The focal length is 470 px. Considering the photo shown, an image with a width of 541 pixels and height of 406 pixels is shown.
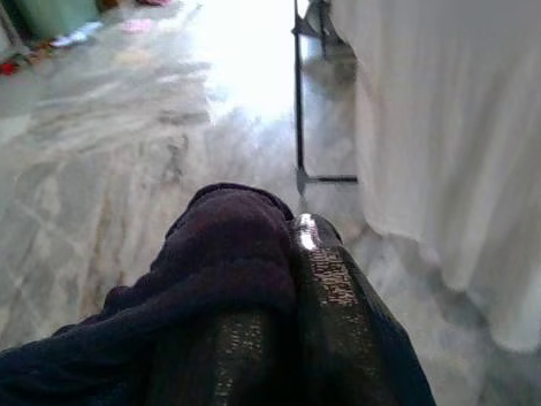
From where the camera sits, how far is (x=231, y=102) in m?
1.580

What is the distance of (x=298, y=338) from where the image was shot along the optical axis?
6.2 cm

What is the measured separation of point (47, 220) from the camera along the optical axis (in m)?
1.263

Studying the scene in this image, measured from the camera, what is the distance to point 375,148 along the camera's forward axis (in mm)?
815

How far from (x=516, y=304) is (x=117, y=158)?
115.8 centimetres

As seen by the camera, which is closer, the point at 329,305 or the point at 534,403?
the point at 329,305

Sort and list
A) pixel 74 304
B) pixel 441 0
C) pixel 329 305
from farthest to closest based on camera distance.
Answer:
pixel 74 304 > pixel 441 0 > pixel 329 305

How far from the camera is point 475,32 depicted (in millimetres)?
573

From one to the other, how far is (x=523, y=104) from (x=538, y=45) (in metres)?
0.066

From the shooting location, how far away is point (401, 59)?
679mm

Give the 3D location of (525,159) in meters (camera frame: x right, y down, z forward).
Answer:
(0.306, -0.052, 0.579)

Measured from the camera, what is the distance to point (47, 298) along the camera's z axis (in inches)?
42.13

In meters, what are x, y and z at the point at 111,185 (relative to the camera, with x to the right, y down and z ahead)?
(-0.469, -0.049, 1.339)

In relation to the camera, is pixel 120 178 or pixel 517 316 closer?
pixel 517 316

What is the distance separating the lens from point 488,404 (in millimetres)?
829

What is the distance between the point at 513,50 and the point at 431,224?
12.70 inches

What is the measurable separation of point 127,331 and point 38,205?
140.6cm

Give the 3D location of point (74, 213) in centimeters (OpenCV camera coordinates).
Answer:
(-55.3, 3.0, 127.1)

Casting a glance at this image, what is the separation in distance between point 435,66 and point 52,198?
111.3 cm

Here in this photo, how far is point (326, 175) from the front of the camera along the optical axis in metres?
1.271

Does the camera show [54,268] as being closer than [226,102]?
Yes

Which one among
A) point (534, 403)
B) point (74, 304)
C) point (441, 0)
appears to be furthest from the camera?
point (74, 304)

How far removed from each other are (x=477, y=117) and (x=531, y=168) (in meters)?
0.093
